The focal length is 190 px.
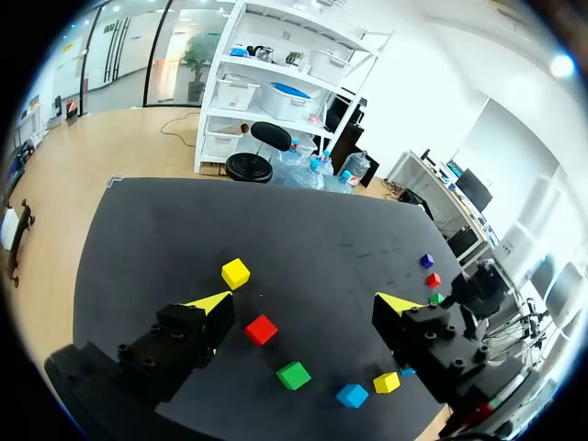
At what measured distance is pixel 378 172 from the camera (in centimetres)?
268.5

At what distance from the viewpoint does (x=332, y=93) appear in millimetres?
1617

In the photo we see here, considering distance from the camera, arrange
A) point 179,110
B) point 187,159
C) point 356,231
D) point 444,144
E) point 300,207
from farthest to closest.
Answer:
1. point 444,144
2. point 179,110
3. point 187,159
4. point 356,231
5. point 300,207

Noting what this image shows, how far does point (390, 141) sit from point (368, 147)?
32.6cm

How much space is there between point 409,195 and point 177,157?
2.946m

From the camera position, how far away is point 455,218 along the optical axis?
7.727 ft

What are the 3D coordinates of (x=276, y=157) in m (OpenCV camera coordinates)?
(-0.199, -0.492, 1.355)

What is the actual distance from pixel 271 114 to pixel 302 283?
1383 mm

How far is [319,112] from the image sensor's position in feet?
5.787

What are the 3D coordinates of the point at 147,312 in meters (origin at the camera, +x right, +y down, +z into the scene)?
(-0.212, 0.121, 0.178)

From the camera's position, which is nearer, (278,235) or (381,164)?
(278,235)

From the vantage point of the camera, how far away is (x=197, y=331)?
0.061 meters

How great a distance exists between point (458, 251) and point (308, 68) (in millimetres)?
2564

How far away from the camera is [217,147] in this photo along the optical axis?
133.7 centimetres

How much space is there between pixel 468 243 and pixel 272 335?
2562 mm

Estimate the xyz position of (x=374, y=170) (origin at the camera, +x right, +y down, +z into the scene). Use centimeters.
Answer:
(86.6, -65.5, 217.4)

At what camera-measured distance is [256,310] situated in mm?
258

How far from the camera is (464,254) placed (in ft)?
5.699

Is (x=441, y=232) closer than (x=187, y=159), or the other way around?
(x=187, y=159)

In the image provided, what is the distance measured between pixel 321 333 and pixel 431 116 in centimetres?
293.4

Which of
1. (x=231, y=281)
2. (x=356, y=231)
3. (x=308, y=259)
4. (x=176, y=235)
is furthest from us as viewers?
(x=356, y=231)

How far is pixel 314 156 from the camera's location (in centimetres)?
151.5

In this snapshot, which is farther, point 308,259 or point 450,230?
point 450,230
